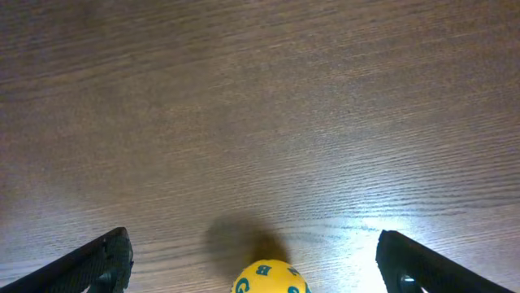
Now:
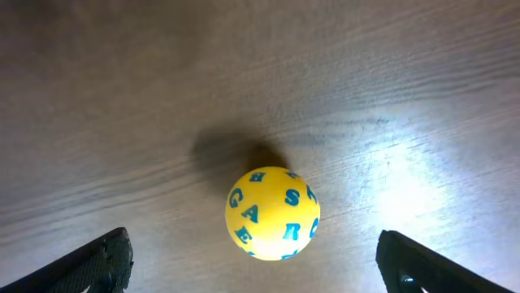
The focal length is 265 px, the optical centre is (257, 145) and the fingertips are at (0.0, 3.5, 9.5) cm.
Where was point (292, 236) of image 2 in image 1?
out of view
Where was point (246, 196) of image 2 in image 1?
[252, 288]
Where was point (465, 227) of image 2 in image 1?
out of view
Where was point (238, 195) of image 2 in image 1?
[244, 286]
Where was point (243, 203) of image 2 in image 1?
[249, 292]
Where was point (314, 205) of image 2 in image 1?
out of view
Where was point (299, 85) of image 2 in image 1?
[306, 192]
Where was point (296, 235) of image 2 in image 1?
out of view
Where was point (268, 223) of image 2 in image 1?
out of view
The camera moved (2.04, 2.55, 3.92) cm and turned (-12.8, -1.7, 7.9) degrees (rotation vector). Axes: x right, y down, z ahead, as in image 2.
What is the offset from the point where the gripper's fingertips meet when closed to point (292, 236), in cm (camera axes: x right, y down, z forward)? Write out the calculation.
Match in image 1: out of view, so can't triangulate
Estimated depth ≈ 16.2 cm
Right of the camera = (x - centre x) × depth / focal length = (292 - 257) × 16.2 / 265 = 2.1 cm
Down from the camera = (y - centre y) × depth / focal length = (236 - 145) × 16.2 / 265 = 5.6 cm
From the fingertips = (right, down, depth) - fingertips = (2.1, 5.6, 16.2) - (0.0, 3.5, 9.5) = (2.1, 2.1, 6.7) cm
Between the fingers? no
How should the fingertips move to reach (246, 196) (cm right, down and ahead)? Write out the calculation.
Match in image 1: (252, 288)
Lens distortion: small
Corrected for the turn = (252, 288) rotated by (12.8, 1.7, -7.9) degrees = (274, 218)
Disparity in x = 274 - 246 = 28 px
Pixels from centre = 274 - 257 = 17 px
Depth = (focal length × move right - pixels from centre × move ahead) / disparity = (265 × 2.04 - 17 × 3.92) / 28 = (540.6 - 66.64) / 28 = 473.96 / 28 = 16.9 cm
Right of the camera = (x - centre x) × depth / focal length = (246 - 257) × 16.9 / 265 = -0.7 cm
Down from the camera = (y - centre y) × depth / focal length = (196 - 145) × 16.9 / 265 = 3.3 cm
From the fingertips = (right, down, depth) - fingertips = (-0.7, 3.3, 16.9) - (0.0, 3.5, 9.5) = (-0.7, -0.2, 7.4) cm
Between the fingers? no
